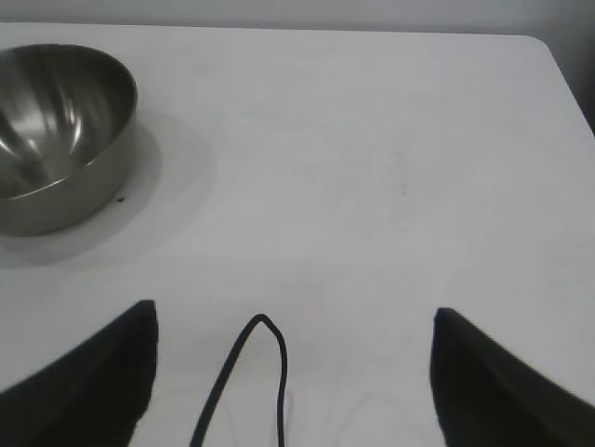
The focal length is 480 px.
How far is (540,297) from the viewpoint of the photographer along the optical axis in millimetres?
364

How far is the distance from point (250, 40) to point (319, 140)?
22.2cm

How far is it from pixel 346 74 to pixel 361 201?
0.683 feet

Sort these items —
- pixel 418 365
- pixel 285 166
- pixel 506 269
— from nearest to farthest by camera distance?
pixel 418 365 < pixel 506 269 < pixel 285 166

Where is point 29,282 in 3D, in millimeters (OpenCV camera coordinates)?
(-217, 55, 384)

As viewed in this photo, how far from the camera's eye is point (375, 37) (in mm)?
628

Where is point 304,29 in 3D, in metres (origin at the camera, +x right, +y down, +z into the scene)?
(0.005, -0.265, 0.689)

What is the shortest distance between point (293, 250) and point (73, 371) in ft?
1.04

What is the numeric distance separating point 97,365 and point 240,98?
0.49 metres

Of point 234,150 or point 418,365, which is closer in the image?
point 418,365

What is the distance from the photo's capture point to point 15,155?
18.40 inches

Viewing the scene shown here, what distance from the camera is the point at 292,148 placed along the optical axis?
1.603 feet

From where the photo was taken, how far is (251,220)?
424 millimetres

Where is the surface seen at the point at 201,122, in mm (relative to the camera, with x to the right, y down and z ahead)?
(-109, -99, 520)

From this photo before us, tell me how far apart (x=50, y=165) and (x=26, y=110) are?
61 mm

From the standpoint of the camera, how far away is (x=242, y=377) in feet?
1.07

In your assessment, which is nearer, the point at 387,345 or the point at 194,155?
the point at 387,345

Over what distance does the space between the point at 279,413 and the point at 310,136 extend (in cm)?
28.6

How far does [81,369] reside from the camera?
85 millimetres

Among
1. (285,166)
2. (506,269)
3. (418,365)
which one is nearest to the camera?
(418,365)

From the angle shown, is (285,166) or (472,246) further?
(285,166)

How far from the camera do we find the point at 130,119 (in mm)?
398

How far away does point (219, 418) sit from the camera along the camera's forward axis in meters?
0.31
